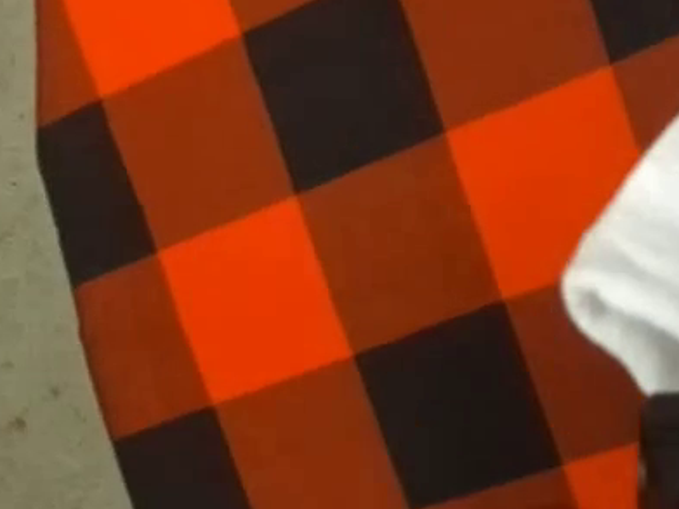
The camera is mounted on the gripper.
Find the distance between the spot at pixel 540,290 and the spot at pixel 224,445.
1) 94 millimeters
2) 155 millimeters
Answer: 1
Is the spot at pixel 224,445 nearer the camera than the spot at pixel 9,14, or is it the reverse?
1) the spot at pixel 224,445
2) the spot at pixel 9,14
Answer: 1
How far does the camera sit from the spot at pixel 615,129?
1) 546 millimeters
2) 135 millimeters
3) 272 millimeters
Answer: 3
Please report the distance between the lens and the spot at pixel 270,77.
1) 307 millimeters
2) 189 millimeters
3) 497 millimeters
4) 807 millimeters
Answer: 1
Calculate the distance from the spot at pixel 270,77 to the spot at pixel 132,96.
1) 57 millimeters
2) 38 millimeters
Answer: 2
